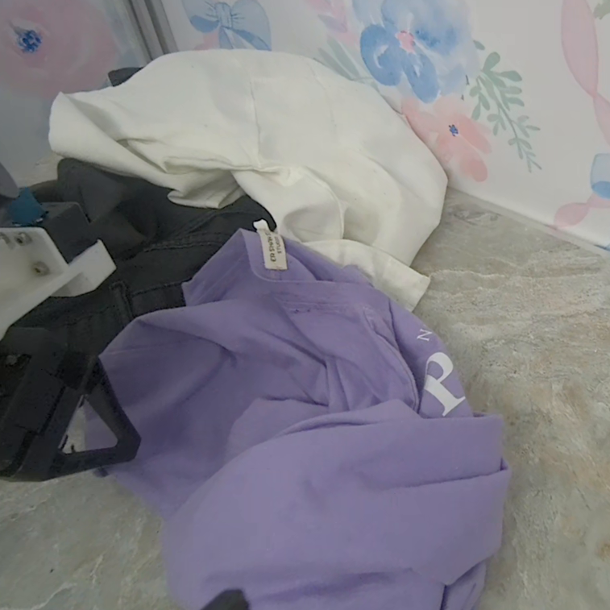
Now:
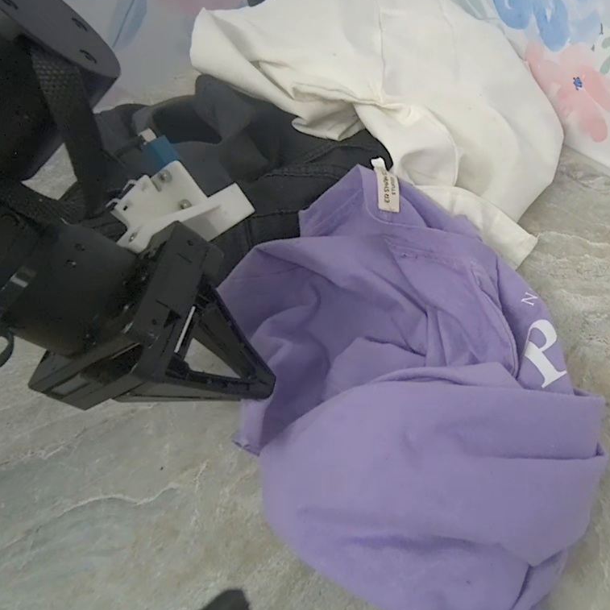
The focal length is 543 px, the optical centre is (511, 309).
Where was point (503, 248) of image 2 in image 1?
[397, 291]
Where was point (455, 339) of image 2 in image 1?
[356, 384]
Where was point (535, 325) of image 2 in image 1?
[431, 359]
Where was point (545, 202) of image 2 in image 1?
[436, 243]
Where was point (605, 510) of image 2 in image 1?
[519, 523]
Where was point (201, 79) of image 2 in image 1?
[64, 162]
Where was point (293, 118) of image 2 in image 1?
[168, 191]
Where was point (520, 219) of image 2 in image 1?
[412, 262]
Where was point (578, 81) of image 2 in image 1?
[454, 128]
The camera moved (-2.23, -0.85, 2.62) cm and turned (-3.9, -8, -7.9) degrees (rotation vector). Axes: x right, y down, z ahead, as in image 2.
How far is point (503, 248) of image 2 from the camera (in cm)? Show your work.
Same point in image 1: (397, 291)
Lens distortion: small
Without the rotation = (397, 291) rotated by (3.9, 8, 7.9) degrees = (480, 244)
Disparity in x = 480 − 503 = -23 px
Pixels from centre = 480 − 511 = -31 px
Depth = (focal length × move right − pixels from centre × move ahead) / disparity = (543 × (-2.23) − (-31) × 2.62) / (-23) = (-1210.89 − (-81.22)) / (-23) = -1129.67 / (-23) = 49.1 cm
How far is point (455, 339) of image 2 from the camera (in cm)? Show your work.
Same point in image 1: (356, 384)
Lens distortion: small
Without the rotation = (356, 384) rotated by (3.9, 8, 7.9) degrees = (430, 329)
Disparity in x = 430 − 455 = -25 px
Pixels from centre = 430 − 511 = -81 px
Depth = (focal length × move right − pixels from centre × move ahead) / disparity = (543 × (-2.23) − (-81) × 2.62) / (-25) = (-1210.89 − (-212.22)) / (-25) = -998.67 / (-25) = 39.9 cm
